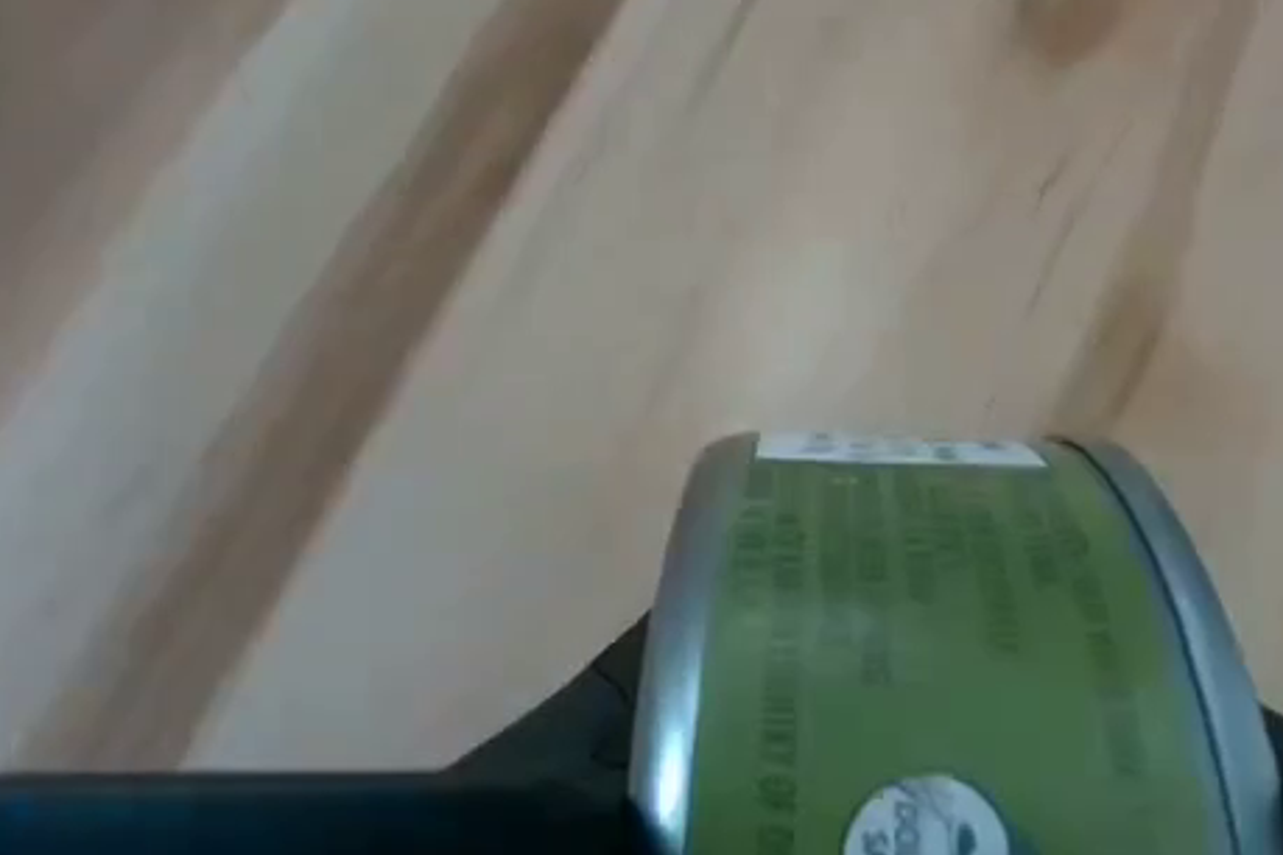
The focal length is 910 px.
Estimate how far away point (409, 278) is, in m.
0.128
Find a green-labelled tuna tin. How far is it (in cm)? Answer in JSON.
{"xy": [954, 753], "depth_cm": 6.1}
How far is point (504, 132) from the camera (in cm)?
13.3
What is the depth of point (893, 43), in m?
0.144
